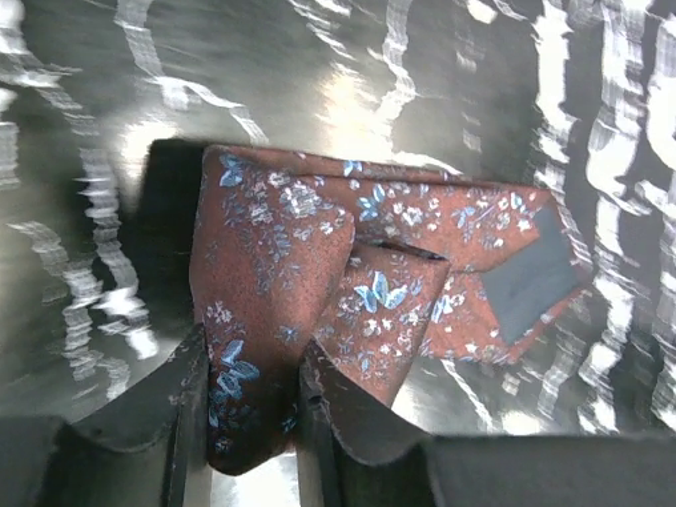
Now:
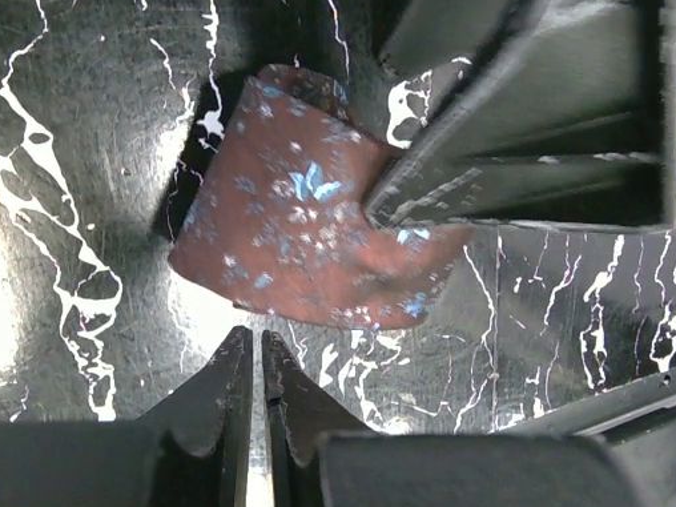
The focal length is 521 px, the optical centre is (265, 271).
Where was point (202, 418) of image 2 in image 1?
on the gripper
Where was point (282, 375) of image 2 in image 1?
on the gripper
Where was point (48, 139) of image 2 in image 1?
out of view
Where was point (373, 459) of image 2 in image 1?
on the gripper
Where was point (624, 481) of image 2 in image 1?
on the gripper
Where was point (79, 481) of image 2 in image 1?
on the gripper
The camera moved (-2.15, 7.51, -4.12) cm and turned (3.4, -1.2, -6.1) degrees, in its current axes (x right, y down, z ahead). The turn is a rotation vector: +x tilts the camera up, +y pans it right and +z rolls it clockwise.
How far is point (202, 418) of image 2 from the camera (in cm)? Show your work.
Same point in image 1: it moves with the camera, so can't triangulate
Estimated depth ≈ 8.3 cm
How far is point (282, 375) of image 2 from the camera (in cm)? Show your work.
Same point in image 1: it moves with the camera, so can't triangulate
Estimated depth ≈ 10.6 cm
